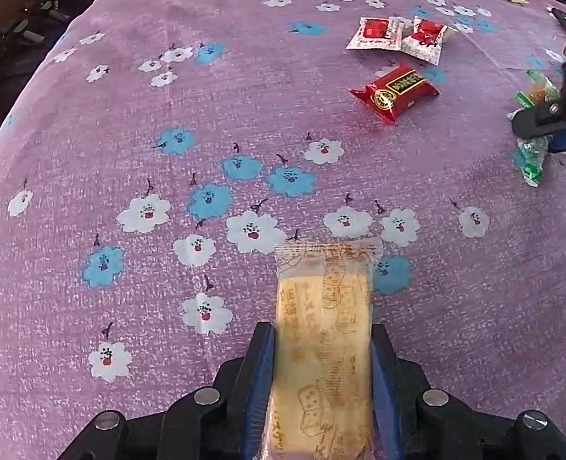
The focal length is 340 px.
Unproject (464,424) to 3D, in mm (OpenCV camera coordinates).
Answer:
(41, 45, 60)

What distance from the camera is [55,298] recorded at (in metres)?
0.14

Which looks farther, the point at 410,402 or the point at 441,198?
the point at 441,198

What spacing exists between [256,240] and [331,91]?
11.3cm

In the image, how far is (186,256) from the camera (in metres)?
0.15

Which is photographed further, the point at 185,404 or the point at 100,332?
the point at 100,332

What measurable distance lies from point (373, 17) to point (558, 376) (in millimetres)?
307

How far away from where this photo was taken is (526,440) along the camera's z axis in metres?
0.05

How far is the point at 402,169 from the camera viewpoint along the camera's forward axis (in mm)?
166

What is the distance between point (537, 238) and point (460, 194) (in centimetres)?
5.0

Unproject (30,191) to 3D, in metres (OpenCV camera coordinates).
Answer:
(-0.162, -0.026, 0.170)

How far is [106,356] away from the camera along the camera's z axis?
124 millimetres

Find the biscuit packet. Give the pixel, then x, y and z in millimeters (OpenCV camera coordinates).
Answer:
(320, 360), at (12, 45, 109)

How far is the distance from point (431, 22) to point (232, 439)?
0.30m

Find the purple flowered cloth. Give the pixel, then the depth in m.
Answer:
[213,97], 0.202 m

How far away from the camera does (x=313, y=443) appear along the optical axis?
0.10 metres

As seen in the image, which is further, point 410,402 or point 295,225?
point 295,225

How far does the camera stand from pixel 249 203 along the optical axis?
160 millimetres

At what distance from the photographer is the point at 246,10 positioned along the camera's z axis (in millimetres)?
267
